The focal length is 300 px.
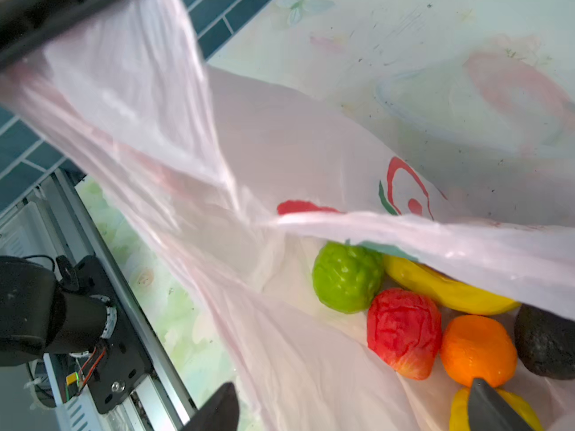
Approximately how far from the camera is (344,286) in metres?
0.269

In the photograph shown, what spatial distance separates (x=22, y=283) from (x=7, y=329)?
0.131 ft

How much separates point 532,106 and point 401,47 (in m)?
0.204

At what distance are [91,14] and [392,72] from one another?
1.400 feet

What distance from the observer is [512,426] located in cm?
6.2

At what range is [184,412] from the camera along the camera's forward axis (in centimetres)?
35.8

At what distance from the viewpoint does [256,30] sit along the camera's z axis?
581mm

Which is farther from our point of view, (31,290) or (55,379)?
(55,379)

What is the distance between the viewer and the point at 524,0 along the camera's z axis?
1.265 feet

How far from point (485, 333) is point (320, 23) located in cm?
51.5

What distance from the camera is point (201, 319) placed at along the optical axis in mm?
393

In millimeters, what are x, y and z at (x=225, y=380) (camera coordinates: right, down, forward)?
(-66, 172, 351)

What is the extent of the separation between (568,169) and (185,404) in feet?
1.629

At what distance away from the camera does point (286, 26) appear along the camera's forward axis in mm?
554

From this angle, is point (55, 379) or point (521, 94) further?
point (55, 379)

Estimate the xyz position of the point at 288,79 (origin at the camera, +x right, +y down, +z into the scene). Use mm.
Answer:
(6, -206, 501)

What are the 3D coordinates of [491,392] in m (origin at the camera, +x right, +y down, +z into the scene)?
(0.057, 0.047, 0.075)

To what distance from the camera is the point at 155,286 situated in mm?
440

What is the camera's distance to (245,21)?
65.2 cm

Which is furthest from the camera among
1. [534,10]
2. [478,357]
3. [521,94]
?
[534,10]

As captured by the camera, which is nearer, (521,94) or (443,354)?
(443,354)

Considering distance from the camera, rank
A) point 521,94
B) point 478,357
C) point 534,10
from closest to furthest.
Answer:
point 478,357 → point 521,94 → point 534,10

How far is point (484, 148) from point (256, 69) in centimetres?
39.0
